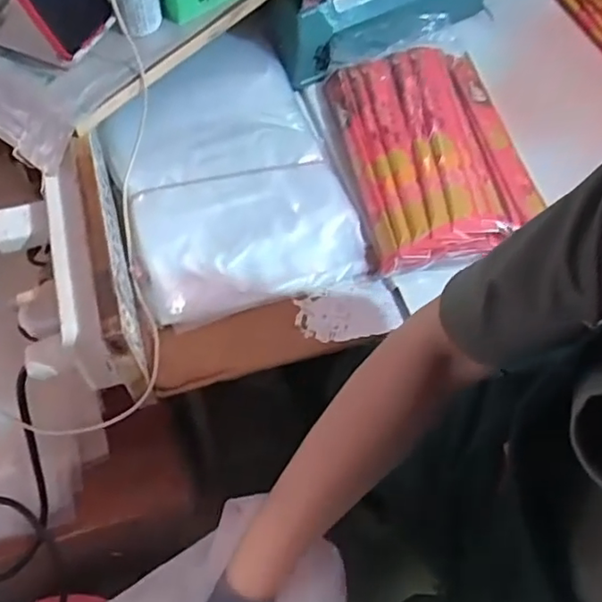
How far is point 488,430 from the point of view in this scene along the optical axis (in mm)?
524

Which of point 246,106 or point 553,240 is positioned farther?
point 246,106

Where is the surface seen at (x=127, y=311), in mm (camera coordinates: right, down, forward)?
(-137, 8, 472)

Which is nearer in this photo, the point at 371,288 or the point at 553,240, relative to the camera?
the point at 553,240

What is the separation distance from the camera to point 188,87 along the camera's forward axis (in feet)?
2.066

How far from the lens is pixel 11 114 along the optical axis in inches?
21.35

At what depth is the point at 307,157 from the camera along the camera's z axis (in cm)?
61.5

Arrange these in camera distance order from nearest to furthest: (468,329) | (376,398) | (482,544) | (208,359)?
(468,329) < (376,398) < (482,544) < (208,359)

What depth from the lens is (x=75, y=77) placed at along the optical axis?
553 millimetres

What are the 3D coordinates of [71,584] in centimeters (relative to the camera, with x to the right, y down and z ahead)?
(-24.8, 30.6, 64.5)

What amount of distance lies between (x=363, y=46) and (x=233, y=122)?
0.615ft

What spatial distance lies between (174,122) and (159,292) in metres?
0.184

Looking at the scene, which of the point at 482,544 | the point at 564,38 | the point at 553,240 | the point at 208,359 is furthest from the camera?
the point at 564,38

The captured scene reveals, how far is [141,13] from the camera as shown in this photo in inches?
21.93

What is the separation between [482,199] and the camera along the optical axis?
566 mm

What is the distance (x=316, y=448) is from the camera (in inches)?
15.27

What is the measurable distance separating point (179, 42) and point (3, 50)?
0.536 feet

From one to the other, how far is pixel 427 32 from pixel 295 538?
0.588 meters

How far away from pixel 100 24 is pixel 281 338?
0.348 meters

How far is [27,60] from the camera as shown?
553 mm

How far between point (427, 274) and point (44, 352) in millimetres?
351

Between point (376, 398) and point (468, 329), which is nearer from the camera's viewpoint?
point (468, 329)

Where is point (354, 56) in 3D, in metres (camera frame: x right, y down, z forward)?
(0.061, -0.279, 0.681)
